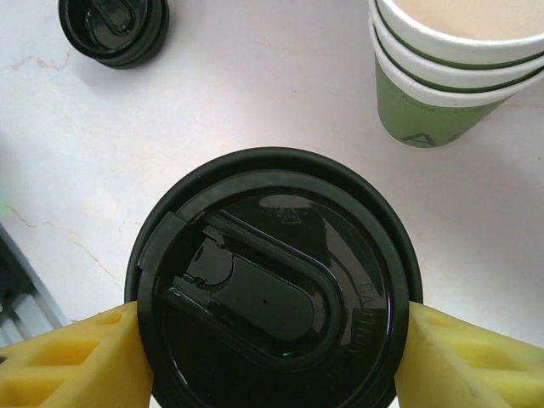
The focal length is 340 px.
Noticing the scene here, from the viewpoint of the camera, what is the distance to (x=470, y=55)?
114 mm

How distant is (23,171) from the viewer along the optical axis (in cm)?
33.4

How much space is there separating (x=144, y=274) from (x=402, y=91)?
144mm

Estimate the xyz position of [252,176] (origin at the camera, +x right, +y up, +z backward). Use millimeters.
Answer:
(-5, 7, -91)

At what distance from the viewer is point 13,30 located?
0.372 m

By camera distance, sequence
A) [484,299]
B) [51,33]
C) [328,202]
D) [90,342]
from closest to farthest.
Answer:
[90,342]
[328,202]
[484,299]
[51,33]

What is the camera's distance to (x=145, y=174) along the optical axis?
298 millimetres

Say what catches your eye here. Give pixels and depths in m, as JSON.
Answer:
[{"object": "round black lid", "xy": [272, 297], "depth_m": 0.087}]

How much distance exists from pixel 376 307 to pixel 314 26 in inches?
10.44

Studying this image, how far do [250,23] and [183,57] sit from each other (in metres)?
0.069

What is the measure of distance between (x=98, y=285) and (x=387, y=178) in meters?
0.258

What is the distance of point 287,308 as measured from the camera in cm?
8.6

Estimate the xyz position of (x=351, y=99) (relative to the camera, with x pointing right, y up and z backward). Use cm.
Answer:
(6.5, 8.3, -26.5)

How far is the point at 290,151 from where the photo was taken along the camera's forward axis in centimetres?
10.1

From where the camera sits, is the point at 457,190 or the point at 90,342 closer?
the point at 90,342

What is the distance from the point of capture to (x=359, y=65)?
0.268 metres

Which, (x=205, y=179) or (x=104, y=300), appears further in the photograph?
(x=104, y=300)

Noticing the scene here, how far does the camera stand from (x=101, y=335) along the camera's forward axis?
73 mm
